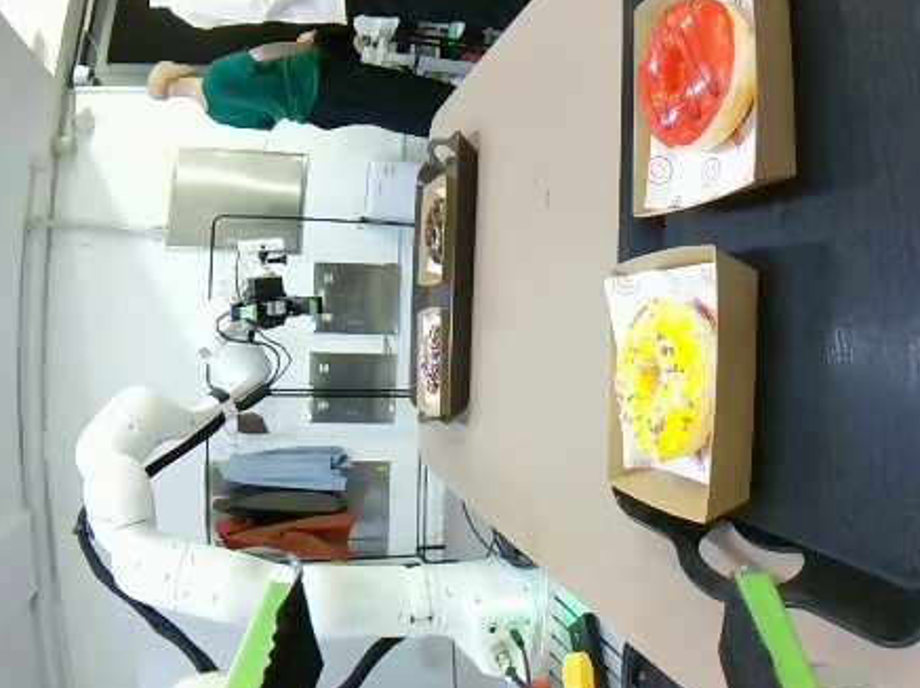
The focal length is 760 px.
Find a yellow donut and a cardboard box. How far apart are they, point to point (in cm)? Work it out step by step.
Yellow donut: pixel (664, 362), depth ≈ 41.7 cm
Cardboard box: pixel (689, 499), depth ≈ 39.9 cm
Difference in the image plane ≈ 7.4 cm
Depth difference = 41.7 - 39.9 = 1.8 cm
Straight-line distance = √(difference in the image plane² + depth difference²) = √(7.4² + 1.8²) = 7.6 cm
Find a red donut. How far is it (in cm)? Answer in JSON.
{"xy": [697, 68], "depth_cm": 37.4}
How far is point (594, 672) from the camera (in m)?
0.886
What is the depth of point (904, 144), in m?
0.285
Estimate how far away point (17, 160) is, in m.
3.255
